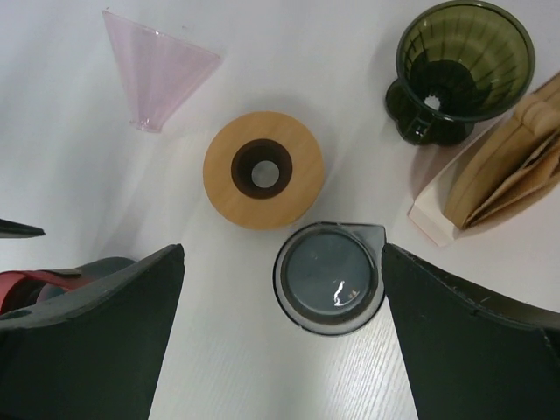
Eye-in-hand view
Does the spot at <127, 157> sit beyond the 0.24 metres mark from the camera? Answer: Yes.
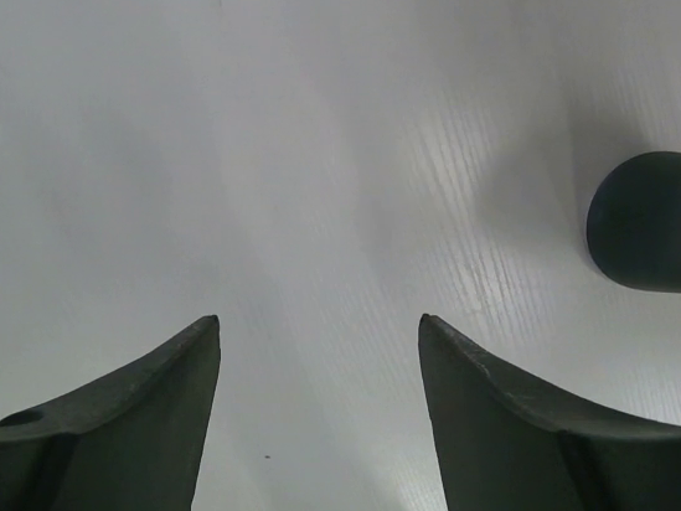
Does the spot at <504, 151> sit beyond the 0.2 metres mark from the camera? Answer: Yes.
